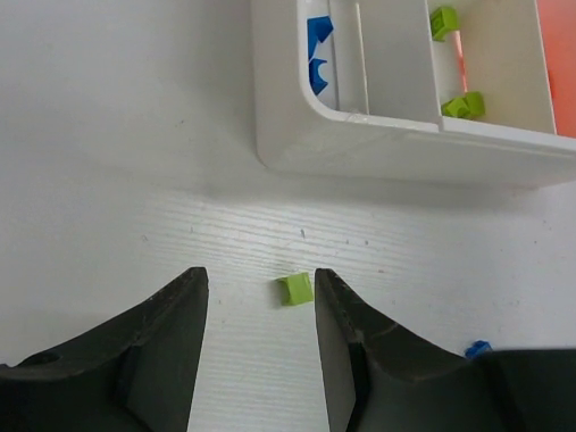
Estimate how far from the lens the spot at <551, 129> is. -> 263 mm
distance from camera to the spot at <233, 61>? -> 268 mm
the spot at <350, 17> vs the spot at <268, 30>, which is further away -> The spot at <350, 17>
